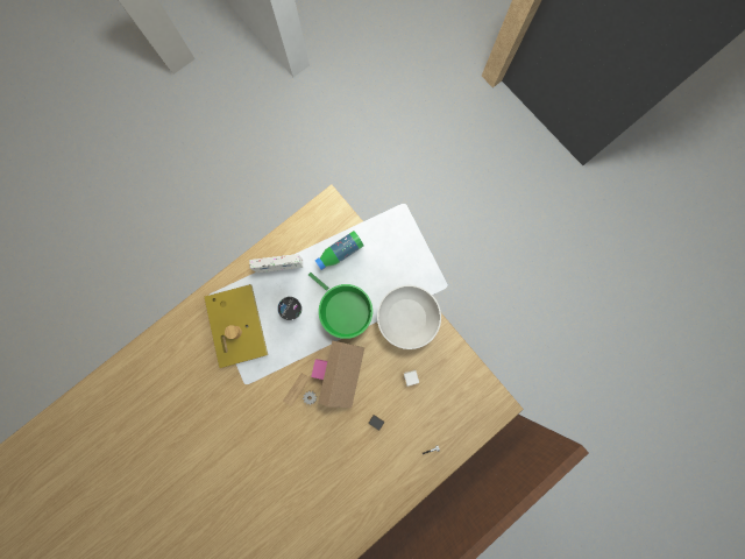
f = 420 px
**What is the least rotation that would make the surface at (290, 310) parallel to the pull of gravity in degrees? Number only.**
89

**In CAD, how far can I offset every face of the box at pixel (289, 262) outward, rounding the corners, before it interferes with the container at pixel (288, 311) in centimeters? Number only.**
7

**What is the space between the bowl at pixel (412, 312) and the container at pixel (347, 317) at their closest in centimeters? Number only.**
1

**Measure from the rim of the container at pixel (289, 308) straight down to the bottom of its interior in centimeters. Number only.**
2

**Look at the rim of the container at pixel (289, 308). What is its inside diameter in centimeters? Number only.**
6

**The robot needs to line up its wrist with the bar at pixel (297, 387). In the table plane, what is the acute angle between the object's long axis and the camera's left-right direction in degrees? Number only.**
57

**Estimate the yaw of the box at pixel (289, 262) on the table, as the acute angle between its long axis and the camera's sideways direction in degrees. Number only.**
7

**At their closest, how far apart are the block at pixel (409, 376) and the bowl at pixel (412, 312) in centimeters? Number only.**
6

